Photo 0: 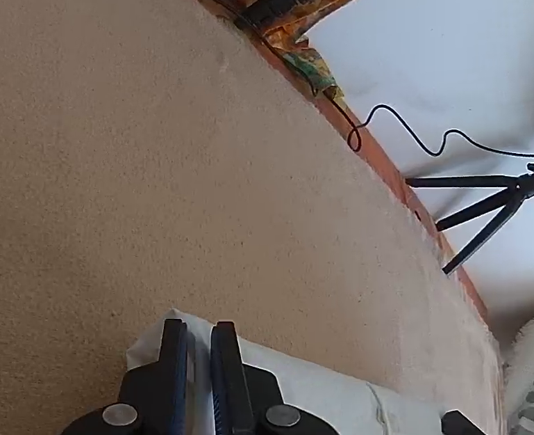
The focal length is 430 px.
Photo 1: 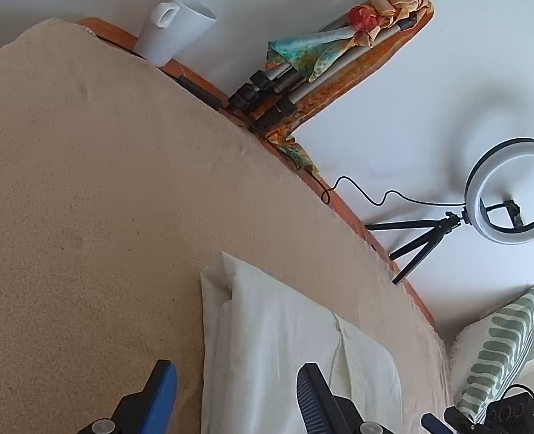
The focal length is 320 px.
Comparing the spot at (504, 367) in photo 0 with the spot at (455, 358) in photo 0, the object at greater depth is the spot at (504, 367) in photo 0.
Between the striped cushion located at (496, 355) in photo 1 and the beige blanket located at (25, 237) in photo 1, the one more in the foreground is the beige blanket.
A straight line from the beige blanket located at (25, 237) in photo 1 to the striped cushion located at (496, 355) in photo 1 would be 45.7 inches long.
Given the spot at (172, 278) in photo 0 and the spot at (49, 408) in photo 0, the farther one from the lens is the spot at (172, 278) in photo 0.
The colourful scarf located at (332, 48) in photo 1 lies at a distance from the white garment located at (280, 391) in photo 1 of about 15.1 inches.
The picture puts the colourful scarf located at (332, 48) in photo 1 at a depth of 14.1 inches.
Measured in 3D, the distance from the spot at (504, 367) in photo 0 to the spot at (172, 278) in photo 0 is 38.1 inches.
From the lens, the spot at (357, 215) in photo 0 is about 13.8 inches away.
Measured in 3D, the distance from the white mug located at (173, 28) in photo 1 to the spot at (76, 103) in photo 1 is 6.8 inches.
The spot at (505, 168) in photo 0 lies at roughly 21.5 inches from the camera.
